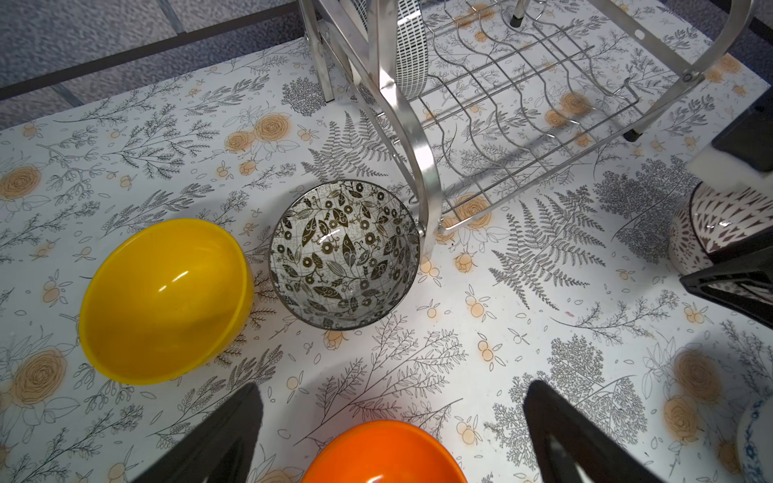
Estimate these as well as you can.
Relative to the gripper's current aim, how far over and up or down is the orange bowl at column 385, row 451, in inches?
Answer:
0.2 in left, 4.9 in down
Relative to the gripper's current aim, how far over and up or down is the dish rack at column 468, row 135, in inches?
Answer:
3.8 in right, 1.8 in up
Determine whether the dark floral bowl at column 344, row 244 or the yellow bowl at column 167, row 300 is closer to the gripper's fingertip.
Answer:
the dark floral bowl
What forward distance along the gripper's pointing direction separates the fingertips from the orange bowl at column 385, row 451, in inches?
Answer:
1.8 in
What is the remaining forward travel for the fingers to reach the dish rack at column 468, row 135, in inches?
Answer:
11.5 in
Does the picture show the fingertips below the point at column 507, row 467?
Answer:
no
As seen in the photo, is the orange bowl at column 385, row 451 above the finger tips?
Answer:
no
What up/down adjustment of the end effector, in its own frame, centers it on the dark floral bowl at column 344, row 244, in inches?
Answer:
1.4 in down
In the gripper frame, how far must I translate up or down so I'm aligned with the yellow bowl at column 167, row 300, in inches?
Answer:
2.3 in down
